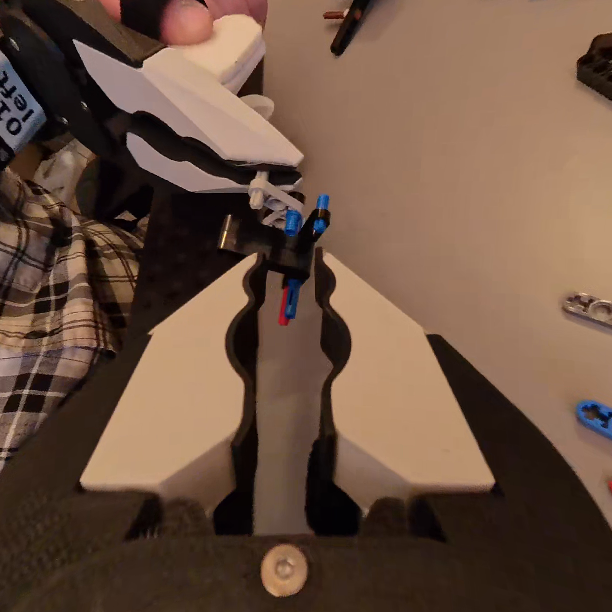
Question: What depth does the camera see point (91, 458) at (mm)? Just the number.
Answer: 66

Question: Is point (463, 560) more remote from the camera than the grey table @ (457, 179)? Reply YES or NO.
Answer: NO

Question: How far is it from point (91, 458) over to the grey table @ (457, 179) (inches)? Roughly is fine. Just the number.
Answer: 7

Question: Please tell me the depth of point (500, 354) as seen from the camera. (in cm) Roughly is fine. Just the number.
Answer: 15

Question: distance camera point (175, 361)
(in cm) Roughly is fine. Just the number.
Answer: 8

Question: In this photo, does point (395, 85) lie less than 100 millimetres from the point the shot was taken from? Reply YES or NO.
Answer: NO

